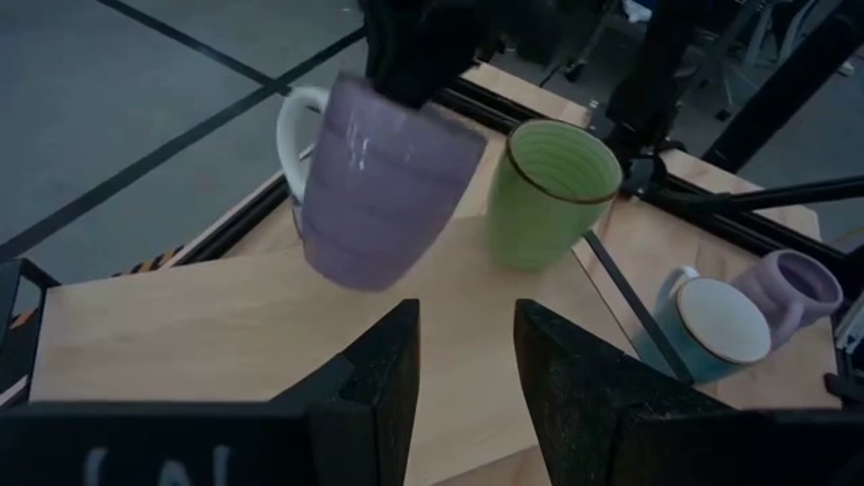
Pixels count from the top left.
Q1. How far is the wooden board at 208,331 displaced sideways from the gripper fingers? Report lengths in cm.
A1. 16.4 cm to the left, approximately.

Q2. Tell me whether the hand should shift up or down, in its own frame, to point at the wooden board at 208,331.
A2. It's down in the gripper's frame.

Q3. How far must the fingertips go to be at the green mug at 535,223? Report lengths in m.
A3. 0.214 m.

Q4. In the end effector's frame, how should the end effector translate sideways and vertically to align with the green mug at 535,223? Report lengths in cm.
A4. Move 6.0 cm to the right and 3.5 cm down.

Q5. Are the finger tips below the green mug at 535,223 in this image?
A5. Yes.

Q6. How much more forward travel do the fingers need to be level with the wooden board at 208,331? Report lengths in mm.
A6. Looks like 160 mm.

